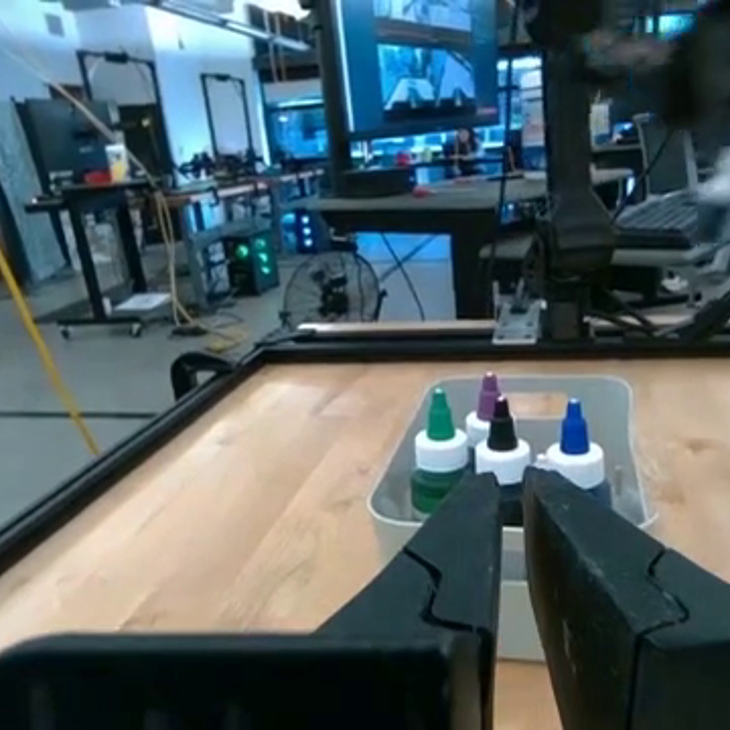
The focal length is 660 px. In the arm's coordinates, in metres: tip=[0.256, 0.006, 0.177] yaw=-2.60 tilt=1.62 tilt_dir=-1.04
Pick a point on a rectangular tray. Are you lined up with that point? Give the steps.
Rectangular tray: pixel (603, 392)
Where the gripper would land, going straight down: below the picture
Offset right in the picture ≈ 0.103 m
Offset up in the picture ≈ 0.364 m
Picture right, in the arm's axes = (cos(yaw), sin(yaw)) = (cos(-2.60), sin(-2.60)) = (-0.857, -0.516)
Picture up, in the arm's axes = (-sin(yaw), cos(yaw)) = (0.516, -0.857)
Move = offset right · picture right + offset up · picture up = 0.103 · (-0.857, -0.516) + 0.364 · (0.516, -0.857) = (0.100, -0.365) m
New position = tip + move = (0.256, 0.006) + (0.100, -0.365) = (0.356, -0.359) m
Length of the move = √(0.100² + (-0.365)²) = 0.378 m
Lined up (within 0.02 m)? 0.378 ≥ 0.02, so no
